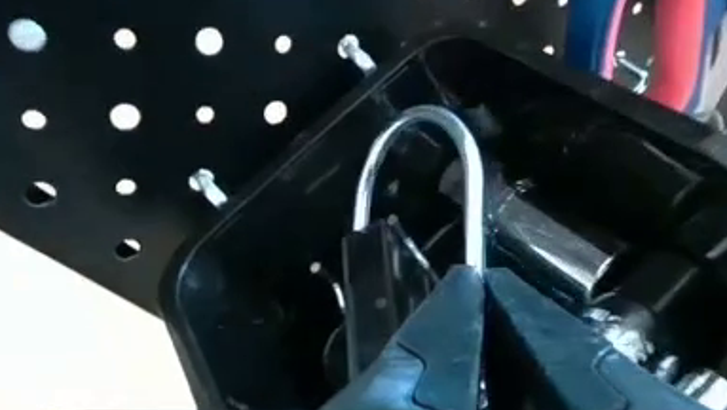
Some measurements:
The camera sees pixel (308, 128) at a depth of sixteen centimetres.
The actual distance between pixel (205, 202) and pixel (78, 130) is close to four centimetres.
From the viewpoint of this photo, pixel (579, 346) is seven centimetres away.
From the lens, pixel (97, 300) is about sixty-three centimetres away.
